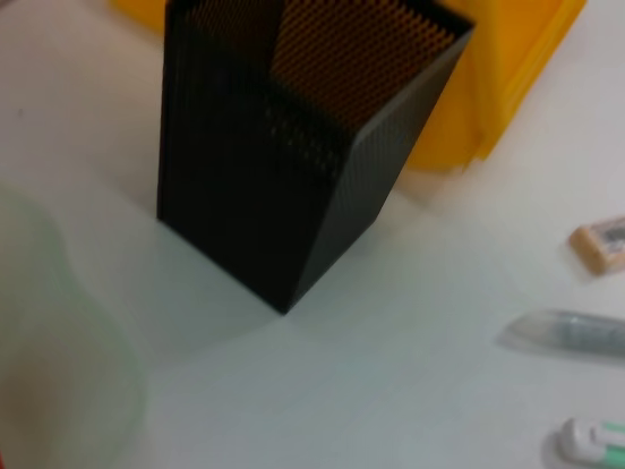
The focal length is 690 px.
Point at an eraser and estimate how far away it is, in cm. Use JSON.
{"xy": [602, 240], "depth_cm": 33.1}
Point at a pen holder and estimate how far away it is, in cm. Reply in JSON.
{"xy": [285, 148], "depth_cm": 22.6}
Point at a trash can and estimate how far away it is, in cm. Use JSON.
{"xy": [518, 68], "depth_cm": 31.9}
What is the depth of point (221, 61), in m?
0.218
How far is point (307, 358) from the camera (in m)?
0.287
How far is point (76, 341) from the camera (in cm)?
24.9
